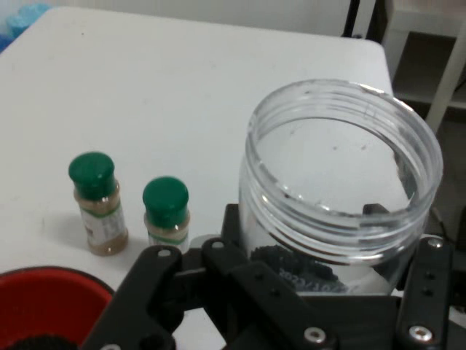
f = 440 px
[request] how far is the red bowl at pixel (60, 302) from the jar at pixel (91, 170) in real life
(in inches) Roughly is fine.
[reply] 4 in
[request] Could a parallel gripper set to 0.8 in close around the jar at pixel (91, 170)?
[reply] no
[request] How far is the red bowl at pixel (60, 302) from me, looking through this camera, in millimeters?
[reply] 349 mm from the camera.
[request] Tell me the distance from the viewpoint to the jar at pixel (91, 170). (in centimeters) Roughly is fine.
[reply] Somewhere near 36 cm.
